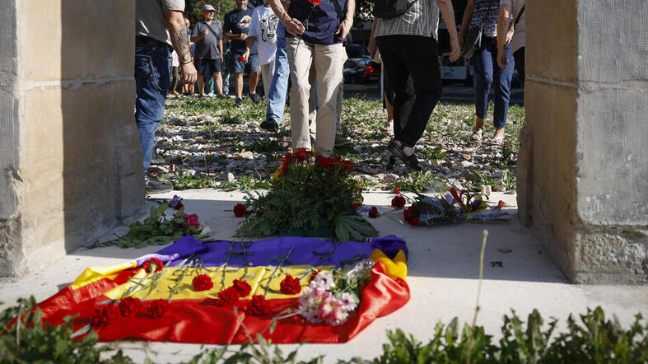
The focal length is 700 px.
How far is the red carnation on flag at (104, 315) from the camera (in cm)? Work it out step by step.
Edges: (92, 314), (118, 314)
Physical size ≈ 10.5 cm
Size in pixels = 118 - 92 = 26 px
Depth = focal length * physical size / size in pixels = 700 * 10.5 / 26 = 282.7 cm
